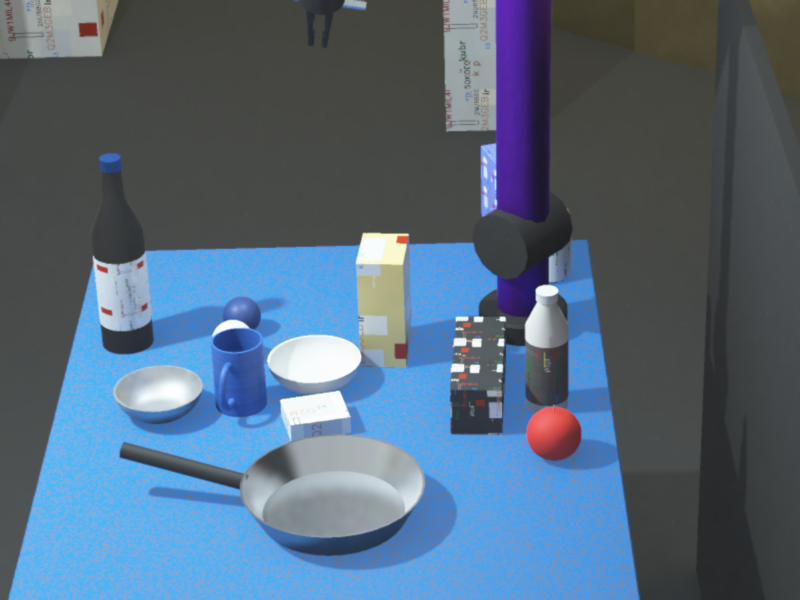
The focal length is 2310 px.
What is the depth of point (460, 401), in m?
3.143
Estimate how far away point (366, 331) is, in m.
3.307
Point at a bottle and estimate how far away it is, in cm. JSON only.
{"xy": [120, 267], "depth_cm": 331.8}
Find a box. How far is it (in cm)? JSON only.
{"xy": [384, 300], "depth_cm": 327.9}
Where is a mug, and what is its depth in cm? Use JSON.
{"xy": [239, 372], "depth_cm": 319.1}
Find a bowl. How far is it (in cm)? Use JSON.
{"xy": [158, 393], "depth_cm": 327.3}
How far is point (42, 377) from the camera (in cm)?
461.9
